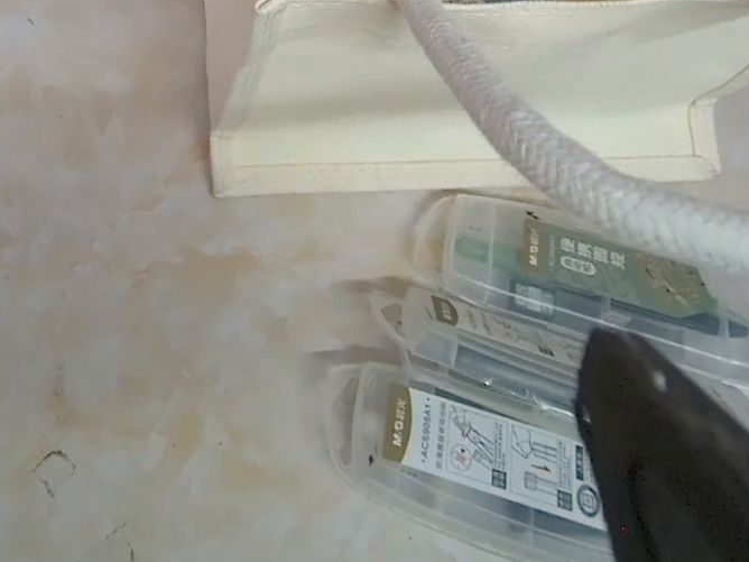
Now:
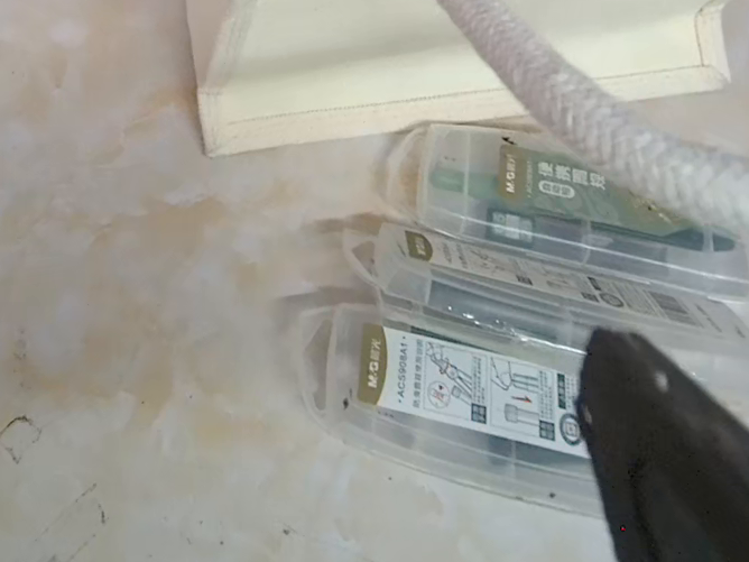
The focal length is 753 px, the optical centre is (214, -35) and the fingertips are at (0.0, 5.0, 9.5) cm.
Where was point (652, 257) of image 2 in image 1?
[669, 338]
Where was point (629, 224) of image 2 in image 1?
[647, 305]
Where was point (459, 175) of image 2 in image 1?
[483, 245]
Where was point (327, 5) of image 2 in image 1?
[334, 61]
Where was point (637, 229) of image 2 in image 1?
[655, 309]
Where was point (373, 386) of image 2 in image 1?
[398, 445]
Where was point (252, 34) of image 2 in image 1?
[264, 83]
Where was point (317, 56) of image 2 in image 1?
[324, 109]
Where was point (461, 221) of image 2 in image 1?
[485, 290]
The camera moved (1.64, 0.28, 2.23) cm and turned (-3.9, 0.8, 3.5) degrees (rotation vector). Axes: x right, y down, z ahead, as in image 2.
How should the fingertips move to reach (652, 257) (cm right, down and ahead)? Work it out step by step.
Match in image 1: (669, 338)
Lens distortion: small, but non-square pixels can throw off triangulation
Depth by eye: about 28.4 cm
Right of the camera: about 16.5 cm
Down from the camera: about 10.3 cm
Offset = (right, down, depth) - fingertips = (16.5, 10.3, 28.4) - (0.0, 5.0, 9.5) = (16.5, 5.3, 18.9) cm
Would the fingertips close on that exact spot? no
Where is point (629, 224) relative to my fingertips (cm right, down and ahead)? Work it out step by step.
Match in image 1: (647, 305)
Lens distortion: small, but non-square pixels can throw off triangulation
Depth by eye: about 28.9 cm
Right of the camera: about 15.9 cm
Down from the camera: about 9.3 cm
Offset = (right, down, depth) - fingertips = (15.9, 9.3, 28.9) - (0.0, 5.0, 9.5) = (15.9, 4.3, 19.4) cm
Would the fingertips close on that exact spot? no
